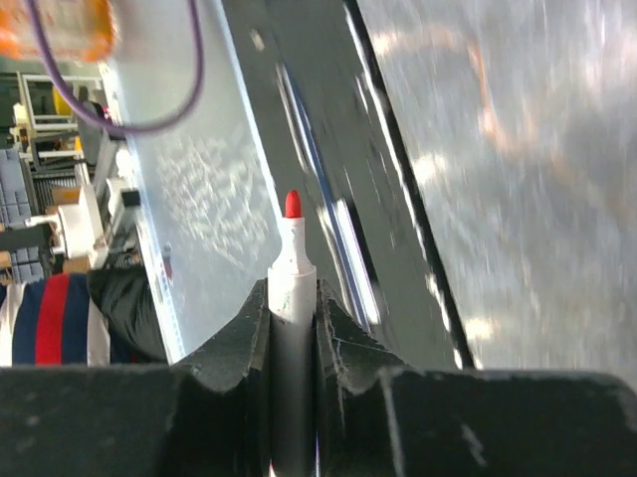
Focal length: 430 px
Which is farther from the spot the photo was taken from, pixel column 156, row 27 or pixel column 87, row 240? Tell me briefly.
Pixel column 87, row 240 is the more distant one.
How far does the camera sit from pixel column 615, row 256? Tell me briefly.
The camera is 0.144 m from pixel column 615, row 256.
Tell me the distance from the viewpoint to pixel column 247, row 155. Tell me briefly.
The camera is 0.333 m from pixel column 247, row 155.
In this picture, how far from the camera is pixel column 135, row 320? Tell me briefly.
It's 0.784 m away.
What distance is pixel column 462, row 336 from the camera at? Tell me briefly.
Looks like 0.200 m.
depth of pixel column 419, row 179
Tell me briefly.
0.204 m or so.
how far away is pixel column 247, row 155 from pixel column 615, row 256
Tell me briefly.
About 0.254 m, straight-line.
